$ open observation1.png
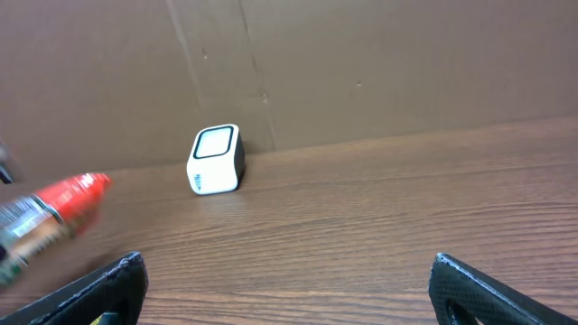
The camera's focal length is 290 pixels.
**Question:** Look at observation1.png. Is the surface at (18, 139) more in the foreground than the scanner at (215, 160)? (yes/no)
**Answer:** No

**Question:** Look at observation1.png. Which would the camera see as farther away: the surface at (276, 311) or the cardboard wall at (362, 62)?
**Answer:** cardboard wall at (362, 62)

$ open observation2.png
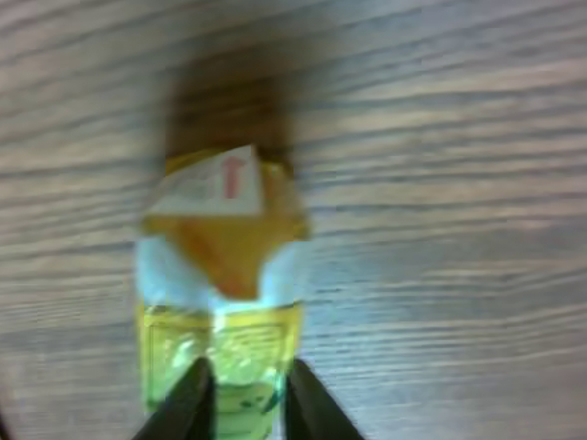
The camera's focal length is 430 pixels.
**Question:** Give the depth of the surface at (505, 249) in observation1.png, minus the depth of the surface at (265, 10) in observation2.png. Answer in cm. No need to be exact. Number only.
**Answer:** 18

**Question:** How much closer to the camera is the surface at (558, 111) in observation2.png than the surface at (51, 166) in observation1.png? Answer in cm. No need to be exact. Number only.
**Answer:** 67

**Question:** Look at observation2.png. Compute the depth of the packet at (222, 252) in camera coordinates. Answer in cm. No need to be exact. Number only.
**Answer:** 9

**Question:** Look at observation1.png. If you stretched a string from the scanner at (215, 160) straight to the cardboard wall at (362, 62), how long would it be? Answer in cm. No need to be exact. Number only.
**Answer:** 33

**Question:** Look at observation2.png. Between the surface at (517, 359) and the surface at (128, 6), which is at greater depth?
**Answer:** surface at (517, 359)

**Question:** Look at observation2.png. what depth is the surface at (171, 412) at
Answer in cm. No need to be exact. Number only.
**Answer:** 7

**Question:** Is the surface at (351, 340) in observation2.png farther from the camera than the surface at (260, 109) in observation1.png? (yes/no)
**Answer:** No

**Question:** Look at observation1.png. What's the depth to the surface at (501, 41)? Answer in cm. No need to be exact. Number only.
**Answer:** 50

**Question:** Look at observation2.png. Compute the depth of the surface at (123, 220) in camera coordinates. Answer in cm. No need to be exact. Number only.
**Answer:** 15

